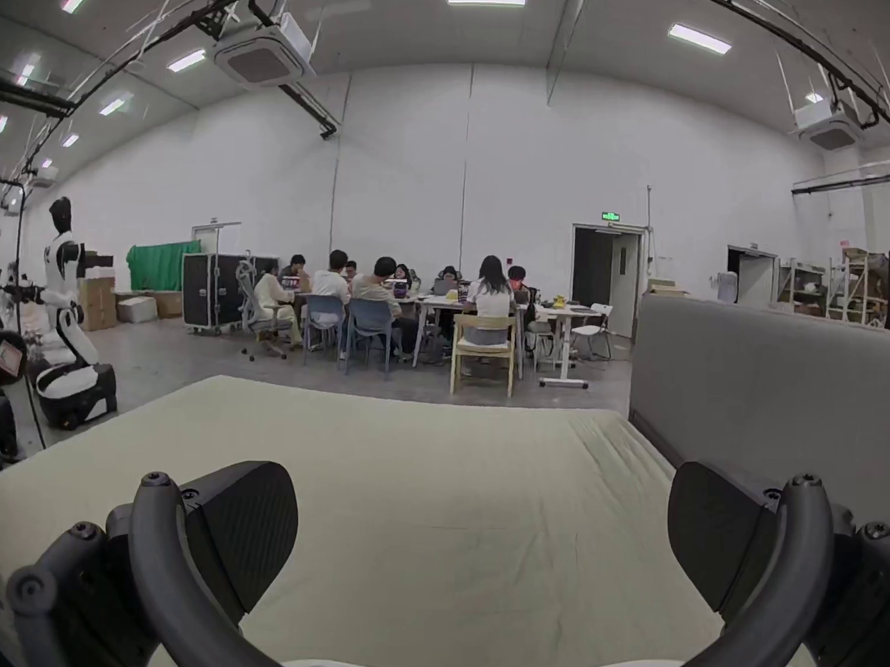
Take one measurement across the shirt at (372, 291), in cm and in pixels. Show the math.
Physical size ~ 51.8 cm
Endpoints: (352, 282), (400, 305)
Size in pixels = sqrt((400 - 352)**2 + (305 - 282)**2) = 53 px
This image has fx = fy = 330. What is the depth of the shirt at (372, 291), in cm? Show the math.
Depth = focal length * physical size / size in pixels = 330 * 51.8 / 53 = 322.5 cm
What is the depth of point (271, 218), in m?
5.941
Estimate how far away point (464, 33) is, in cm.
464.4
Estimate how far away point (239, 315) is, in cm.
478.0
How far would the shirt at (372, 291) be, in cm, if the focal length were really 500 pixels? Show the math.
Depth = focal length * physical size / size in pixels = 500 * 51.8 / 53 = 488.7 cm
